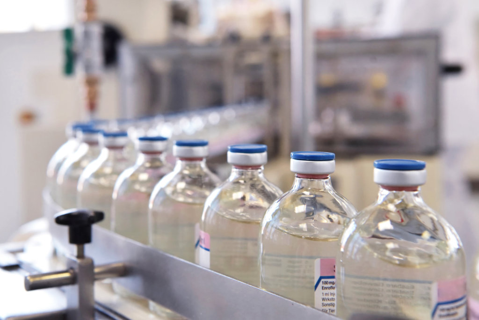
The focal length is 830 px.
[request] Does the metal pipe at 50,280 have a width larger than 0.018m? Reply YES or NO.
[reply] NO
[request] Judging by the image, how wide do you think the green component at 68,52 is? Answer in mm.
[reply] 12mm
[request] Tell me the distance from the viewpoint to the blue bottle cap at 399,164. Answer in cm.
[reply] 33.2cm
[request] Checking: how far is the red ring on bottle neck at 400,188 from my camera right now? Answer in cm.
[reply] 33.7cm
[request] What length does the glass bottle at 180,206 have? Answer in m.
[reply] 0.092m
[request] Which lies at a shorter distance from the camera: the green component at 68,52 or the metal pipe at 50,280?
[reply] the metal pipe
